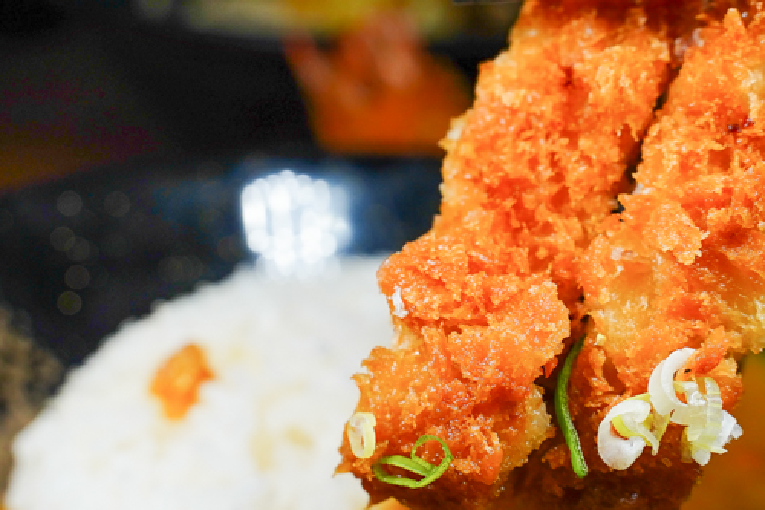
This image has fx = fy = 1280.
How long is the sliced green onion @ (565, 411) in reality? Answer in meters.
0.018 m

From where the camera stands, is the white rice or the golden fried crust @ (736, 172) closer?
the golden fried crust

Work out how far the sliced green onion @ (565, 411) is from the camera's viewpoint. Answer in meters.
0.175 m

